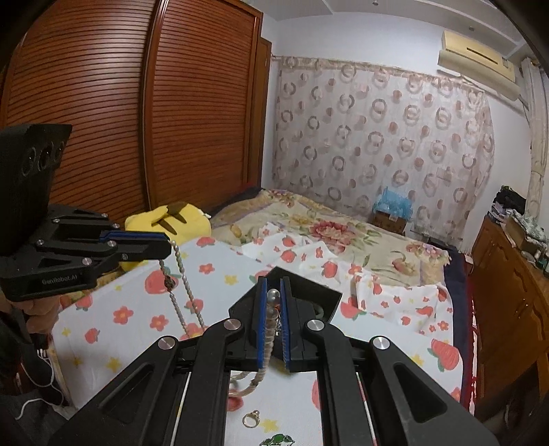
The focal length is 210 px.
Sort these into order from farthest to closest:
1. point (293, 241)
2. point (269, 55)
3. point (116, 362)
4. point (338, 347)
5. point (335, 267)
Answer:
1. point (269, 55)
2. point (293, 241)
3. point (335, 267)
4. point (116, 362)
5. point (338, 347)

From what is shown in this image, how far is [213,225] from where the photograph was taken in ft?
3.426

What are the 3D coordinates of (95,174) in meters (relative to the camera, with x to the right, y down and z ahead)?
(-0.733, -0.234, 0.616)

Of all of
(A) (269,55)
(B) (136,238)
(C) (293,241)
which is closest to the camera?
(B) (136,238)

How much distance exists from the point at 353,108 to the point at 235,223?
1.585 m

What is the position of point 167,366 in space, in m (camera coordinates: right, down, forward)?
(-0.036, 0.045, 0.054)

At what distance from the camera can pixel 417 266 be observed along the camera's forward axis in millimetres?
936

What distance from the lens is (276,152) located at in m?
2.289

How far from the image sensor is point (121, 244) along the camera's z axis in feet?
0.420

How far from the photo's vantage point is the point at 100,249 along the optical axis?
0.352 feet

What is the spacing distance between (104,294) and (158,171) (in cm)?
69.6

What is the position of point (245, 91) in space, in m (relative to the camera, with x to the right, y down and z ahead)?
(-0.180, -0.885, 1.115)

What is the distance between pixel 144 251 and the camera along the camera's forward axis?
0.137m

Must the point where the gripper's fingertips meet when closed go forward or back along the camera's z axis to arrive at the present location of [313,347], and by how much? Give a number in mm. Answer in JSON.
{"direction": "back", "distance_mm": 58}

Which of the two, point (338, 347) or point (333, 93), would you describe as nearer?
point (338, 347)

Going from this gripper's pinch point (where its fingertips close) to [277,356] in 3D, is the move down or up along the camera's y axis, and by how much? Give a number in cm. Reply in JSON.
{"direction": "down", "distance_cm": 14.4}

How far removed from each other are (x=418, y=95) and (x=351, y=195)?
124.4 cm

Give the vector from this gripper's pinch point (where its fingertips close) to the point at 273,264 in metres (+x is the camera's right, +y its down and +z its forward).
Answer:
(-0.001, 0.084, 0.639)

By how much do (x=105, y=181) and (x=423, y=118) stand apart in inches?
90.44

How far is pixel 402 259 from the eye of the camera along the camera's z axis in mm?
998

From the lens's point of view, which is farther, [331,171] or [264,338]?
[331,171]

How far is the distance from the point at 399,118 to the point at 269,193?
4.544 ft

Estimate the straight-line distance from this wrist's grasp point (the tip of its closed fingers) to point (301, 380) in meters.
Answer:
0.205

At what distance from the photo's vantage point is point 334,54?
1.490 m

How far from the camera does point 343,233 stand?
1196 mm

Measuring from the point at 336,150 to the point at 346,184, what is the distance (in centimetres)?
35.5
